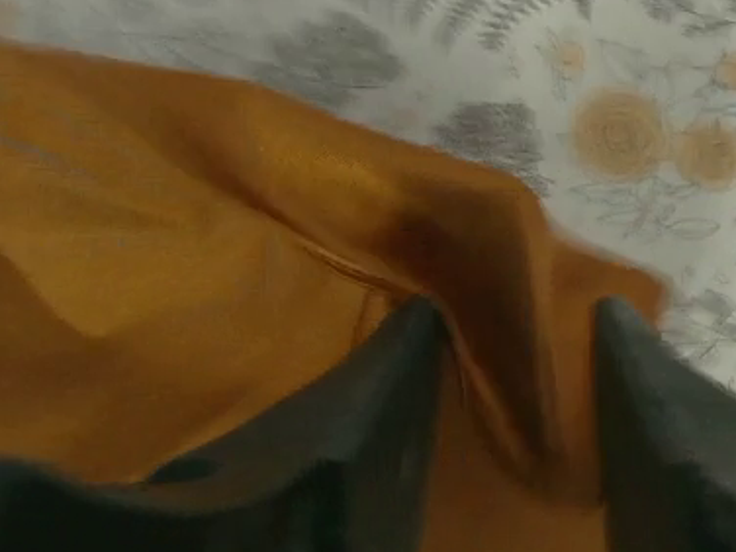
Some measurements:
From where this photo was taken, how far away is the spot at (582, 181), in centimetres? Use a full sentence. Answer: Relative to the camera, the spot at (582, 181) sits at a depth of 35.3 centimetres.
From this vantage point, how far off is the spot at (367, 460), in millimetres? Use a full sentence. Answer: The depth of the spot at (367, 460) is 104 millimetres.
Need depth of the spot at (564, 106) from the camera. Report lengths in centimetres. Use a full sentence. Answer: In this image, the depth of the spot at (564, 106) is roughly 35.6 centimetres.
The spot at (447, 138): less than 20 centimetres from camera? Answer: No.
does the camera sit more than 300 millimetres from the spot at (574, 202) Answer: Yes.
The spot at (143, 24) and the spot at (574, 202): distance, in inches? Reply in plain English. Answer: Straight-line distance, the spot at (143, 24) to the spot at (574, 202): 9.0 inches.
